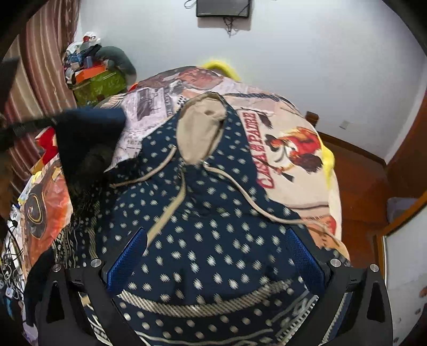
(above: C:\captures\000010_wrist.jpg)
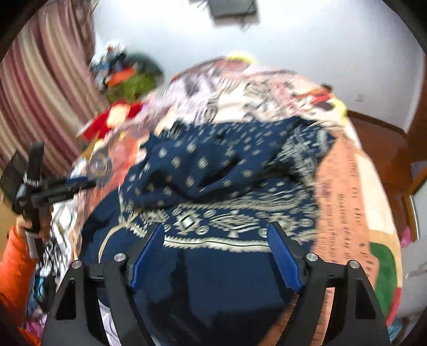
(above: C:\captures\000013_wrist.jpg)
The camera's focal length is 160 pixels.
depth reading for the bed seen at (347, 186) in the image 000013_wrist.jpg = 8.2 inches
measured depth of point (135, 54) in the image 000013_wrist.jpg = 45.5 inches
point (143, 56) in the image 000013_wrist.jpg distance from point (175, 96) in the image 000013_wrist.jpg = 46.7 inches
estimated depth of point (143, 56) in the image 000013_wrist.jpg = 48.0 inches
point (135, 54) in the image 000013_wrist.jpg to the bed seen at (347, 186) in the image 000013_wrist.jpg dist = 75.0 inches
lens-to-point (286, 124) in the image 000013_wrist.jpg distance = 11.5 inches
